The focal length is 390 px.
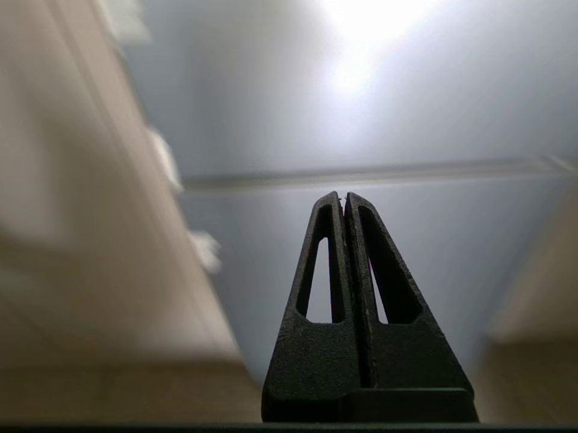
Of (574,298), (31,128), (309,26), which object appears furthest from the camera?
(574,298)

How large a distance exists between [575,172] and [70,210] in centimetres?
83.7

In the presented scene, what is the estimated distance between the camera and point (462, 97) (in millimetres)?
483

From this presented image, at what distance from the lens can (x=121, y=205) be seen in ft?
2.340

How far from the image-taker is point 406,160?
557 millimetres

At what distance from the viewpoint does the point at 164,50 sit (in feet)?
1.543

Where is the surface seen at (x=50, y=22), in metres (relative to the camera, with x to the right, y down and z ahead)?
(-0.299, -0.244, 0.504)

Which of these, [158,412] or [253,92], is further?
[158,412]

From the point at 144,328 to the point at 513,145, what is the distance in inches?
36.22

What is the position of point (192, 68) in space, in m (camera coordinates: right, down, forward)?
(-0.118, -0.180, 0.482)

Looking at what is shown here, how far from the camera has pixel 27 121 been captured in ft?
1.946

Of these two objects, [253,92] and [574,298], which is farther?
[574,298]

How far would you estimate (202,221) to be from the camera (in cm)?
63.1

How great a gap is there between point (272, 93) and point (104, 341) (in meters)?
0.889

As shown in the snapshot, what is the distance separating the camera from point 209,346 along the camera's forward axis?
3.563ft

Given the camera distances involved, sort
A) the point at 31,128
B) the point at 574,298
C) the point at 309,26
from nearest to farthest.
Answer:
the point at 309,26, the point at 31,128, the point at 574,298

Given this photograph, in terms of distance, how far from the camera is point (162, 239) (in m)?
0.778

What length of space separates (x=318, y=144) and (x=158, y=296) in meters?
0.582

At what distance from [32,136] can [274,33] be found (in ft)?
1.375

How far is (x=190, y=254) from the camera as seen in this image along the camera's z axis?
31.79 inches

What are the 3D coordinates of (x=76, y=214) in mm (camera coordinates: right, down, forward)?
(-385, -4, 726)

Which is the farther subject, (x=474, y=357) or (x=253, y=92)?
(x=474, y=357)

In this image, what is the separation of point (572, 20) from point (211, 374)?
117.9 centimetres
